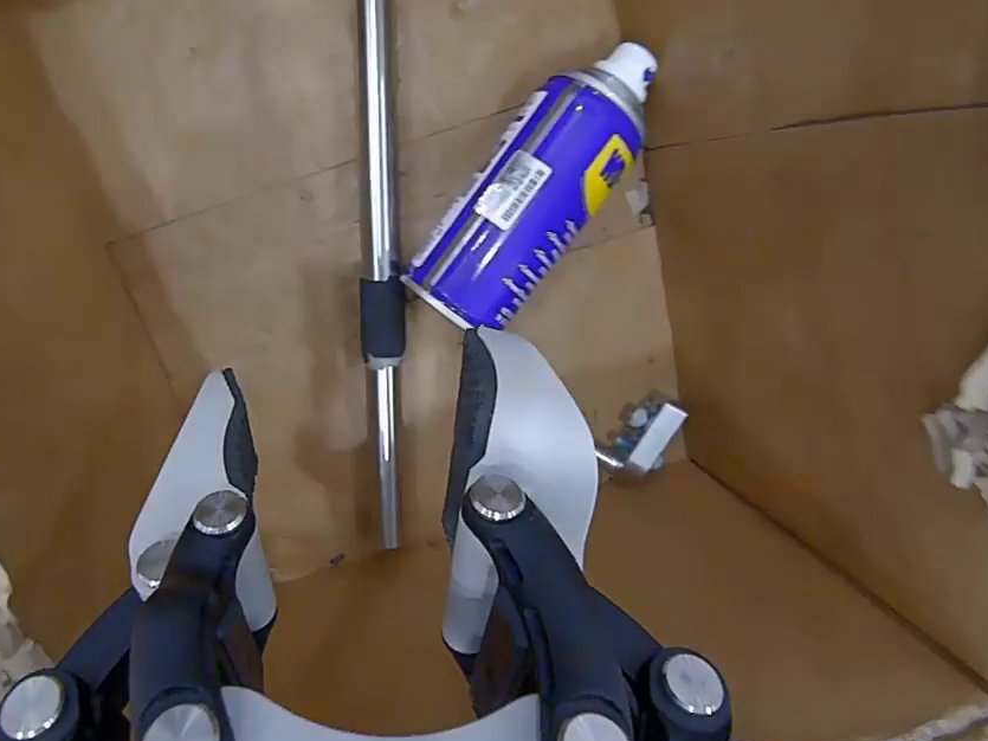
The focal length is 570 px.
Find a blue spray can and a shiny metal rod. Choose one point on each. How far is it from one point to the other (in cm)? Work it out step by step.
Blue spray can: at (561, 159), depth ≈ 19.4 cm
Shiny metal rod: at (376, 25), depth ≈ 20.7 cm
Difference in the image plane ≈ 8.4 cm
Depth difference = 20.7 - 19.4 = 1.3 cm
Distance = √(difference in the image plane² + depth difference²) = √(8.4² + 1.3²) = 8.5 cm
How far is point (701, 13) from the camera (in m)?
0.17
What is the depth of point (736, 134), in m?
0.17
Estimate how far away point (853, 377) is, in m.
0.16
